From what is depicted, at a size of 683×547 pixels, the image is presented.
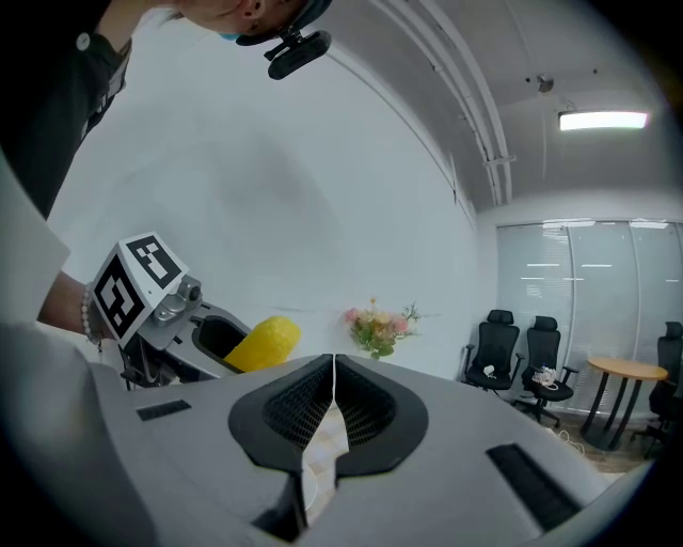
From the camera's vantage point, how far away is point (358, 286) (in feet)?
1.588

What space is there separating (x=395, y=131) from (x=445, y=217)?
0.670 meters

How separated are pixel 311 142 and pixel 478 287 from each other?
2597mm

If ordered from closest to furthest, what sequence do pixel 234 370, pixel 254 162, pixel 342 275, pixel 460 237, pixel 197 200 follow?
pixel 234 370 < pixel 197 200 < pixel 254 162 < pixel 342 275 < pixel 460 237

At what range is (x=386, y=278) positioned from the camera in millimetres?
570

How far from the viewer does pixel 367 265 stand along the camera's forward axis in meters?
0.509

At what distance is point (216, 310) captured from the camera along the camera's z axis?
0.180 m

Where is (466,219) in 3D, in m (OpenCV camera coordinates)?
(1.397, -0.593, 1.488)

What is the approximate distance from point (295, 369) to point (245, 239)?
11.65 inches

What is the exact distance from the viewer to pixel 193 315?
14.1 cm

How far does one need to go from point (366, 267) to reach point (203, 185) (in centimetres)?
46.7

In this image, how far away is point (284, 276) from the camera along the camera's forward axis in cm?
34.7

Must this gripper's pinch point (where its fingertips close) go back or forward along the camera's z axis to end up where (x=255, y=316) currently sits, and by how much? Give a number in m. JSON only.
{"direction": "forward", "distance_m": 0.201}

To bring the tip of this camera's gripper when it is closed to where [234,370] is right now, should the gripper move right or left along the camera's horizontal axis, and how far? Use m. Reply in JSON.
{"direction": "left", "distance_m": 0.095}

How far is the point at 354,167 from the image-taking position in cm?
47.4

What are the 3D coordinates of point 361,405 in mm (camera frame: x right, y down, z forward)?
(11, 71, 72)

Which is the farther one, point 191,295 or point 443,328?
point 443,328

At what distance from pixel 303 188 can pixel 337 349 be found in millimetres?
445

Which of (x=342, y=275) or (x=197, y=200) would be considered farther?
(x=342, y=275)

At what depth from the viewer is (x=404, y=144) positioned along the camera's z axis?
2.266ft

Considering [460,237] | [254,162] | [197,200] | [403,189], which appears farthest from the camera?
[460,237]

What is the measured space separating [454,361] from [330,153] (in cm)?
196.1

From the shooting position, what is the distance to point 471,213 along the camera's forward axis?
1715mm

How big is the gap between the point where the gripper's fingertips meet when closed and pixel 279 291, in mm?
267

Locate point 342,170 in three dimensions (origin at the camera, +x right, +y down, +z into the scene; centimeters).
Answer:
(0.1, -31.0, 44.1)

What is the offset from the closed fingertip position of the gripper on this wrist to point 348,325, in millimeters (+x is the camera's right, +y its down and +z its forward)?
(27, 103, 356)

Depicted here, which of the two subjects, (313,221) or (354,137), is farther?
(354,137)
